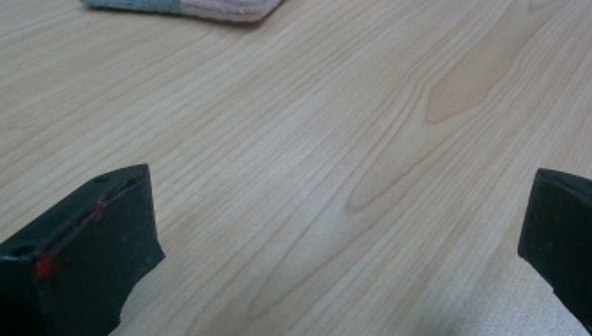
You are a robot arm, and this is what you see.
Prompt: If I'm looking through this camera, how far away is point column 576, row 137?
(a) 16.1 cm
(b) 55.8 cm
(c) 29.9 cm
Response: a

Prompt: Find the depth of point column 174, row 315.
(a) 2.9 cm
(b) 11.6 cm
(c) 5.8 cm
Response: b

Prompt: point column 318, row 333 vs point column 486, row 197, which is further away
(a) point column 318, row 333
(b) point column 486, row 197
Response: b

